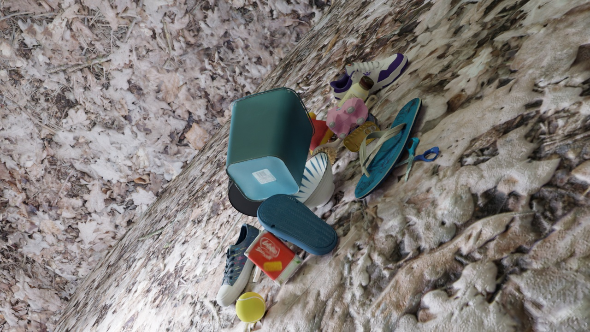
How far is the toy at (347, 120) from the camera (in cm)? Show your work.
Edge pixels: (330, 129), (364, 102)
Real size across the view ≈ 11.2 cm
Size in pixels = sqrt((364 - 330)^2 + (129 - 102)^2) = 43 px
Focal length ≈ 420 px
Depth = focal length * real size / size in pixels = 420 * 11.2 / 43 = 109.4 cm
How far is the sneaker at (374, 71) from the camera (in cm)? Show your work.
Edge pixels: (330, 82), (407, 65)
Real size across the view ≈ 23.5 cm
Size in pixels = sqrt((407 - 330)^2 + (82 - 65)^2) = 79 px
Depth = focal length * real size / size in pixels = 420 * 23.5 / 79 = 124.9 cm
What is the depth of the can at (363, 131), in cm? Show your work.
Edge pixels: (347, 148), (377, 119)
Real size across the view ≈ 10.9 cm
Size in pixels = sqrt((377 - 347)^2 + (148 - 119)^2) = 42 px
Depth = focal length * real size / size in pixels = 420 * 10.9 / 42 = 109.0 cm
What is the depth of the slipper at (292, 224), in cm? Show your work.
Edge pixels: (264, 200), (330, 252)
Real size across the view ≈ 18.5 cm
Size in pixels = sqrt((330 - 264)^2 + (252 - 200)^2) = 84 px
Depth = focal length * real size / size in pixels = 420 * 18.5 / 84 = 92.5 cm
